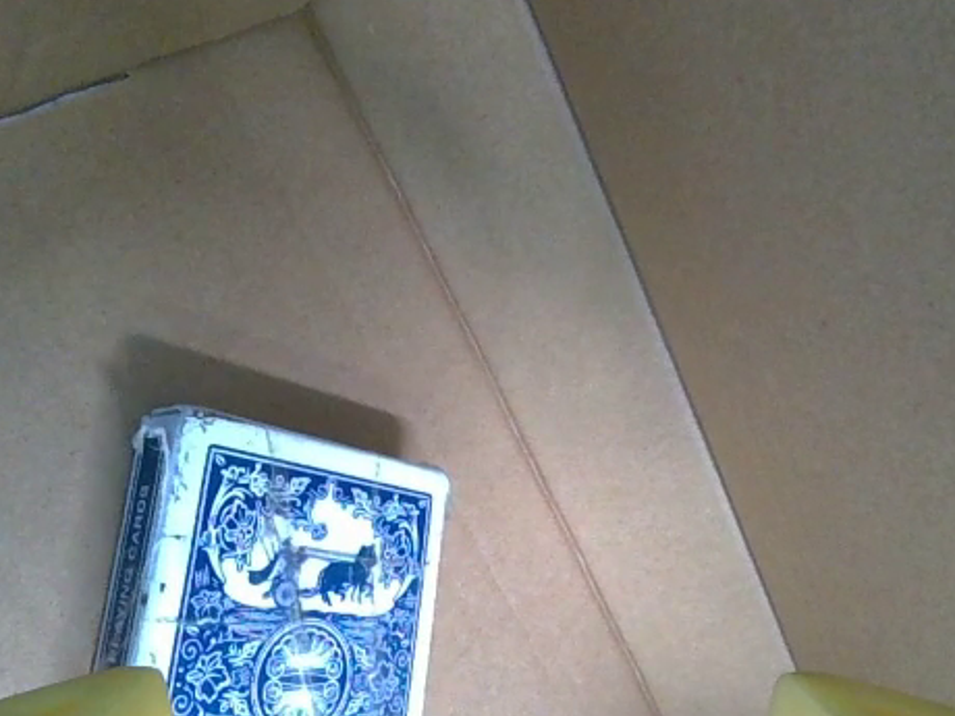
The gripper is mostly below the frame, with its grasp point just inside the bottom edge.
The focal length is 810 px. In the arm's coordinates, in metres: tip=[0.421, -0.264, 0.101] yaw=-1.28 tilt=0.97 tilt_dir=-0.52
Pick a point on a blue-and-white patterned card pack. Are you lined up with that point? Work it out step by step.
Blue-and-white patterned card pack: at (279, 667)
Where the gripper would land if it went straight down: (194, 650)
Offset right in the picture ≈ 0.017 m
Offset up in the picture ≈ -0.004 m
Picture right, in the arm's axes = (cos(yaw), sin(yaw)) = (cos(-1.28), sin(-1.28)) = (0.287, -0.958)
Picture up, in the arm's axes = (-sin(yaw), cos(yaw)) = (0.958, 0.287)
Move = offset right × picture right + offset up × picture up = 0.017 × (0.287, -0.958) + (-0.004) × (0.958, 0.287) = (0.001, -0.017) m
New position = tip + move = (0.421, -0.264) + (0.001, -0.017) = (0.422, -0.281) m
Length of the move = √(0.001² + (-0.017)²) = 0.017 m
Lined up (within 0.02 m)? 0.017 < 0.02, so yes
